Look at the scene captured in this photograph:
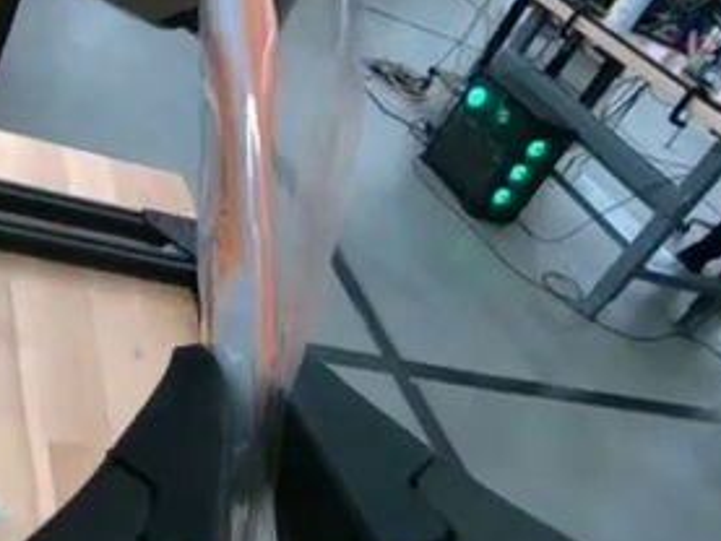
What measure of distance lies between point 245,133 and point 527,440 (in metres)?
2.542

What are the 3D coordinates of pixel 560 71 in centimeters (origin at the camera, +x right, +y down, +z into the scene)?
(85.4, -88.5, 398.4)

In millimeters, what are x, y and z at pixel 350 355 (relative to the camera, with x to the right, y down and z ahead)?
(-41, 236, 2425)

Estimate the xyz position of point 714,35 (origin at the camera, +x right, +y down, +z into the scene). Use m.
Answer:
(1.421, -0.979, 3.845)

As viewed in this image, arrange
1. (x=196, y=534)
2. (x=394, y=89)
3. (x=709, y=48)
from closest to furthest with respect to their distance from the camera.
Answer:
(x=196, y=534) → (x=709, y=48) → (x=394, y=89)

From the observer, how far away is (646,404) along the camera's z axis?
10.284ft

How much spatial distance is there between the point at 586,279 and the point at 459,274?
0.764 meters

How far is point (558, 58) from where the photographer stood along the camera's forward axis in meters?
3.980

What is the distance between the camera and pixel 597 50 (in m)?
3.567

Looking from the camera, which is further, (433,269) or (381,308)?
(433,269)

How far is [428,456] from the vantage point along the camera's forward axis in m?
0.079

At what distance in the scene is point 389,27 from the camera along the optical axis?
5.366 metres

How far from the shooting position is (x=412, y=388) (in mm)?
2447

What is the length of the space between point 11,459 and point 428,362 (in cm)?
216.8

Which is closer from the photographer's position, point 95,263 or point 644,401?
point 95,263

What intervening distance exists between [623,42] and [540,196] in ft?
2.840

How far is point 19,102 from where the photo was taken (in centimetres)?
254.1

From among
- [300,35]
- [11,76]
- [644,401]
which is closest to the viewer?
[300,35]

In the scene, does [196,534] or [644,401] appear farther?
[644,401]

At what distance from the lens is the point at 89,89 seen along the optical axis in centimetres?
287.3

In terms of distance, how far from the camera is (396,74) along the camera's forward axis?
4852mm

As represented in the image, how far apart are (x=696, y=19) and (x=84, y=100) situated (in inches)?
102.14

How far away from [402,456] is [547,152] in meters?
3.721
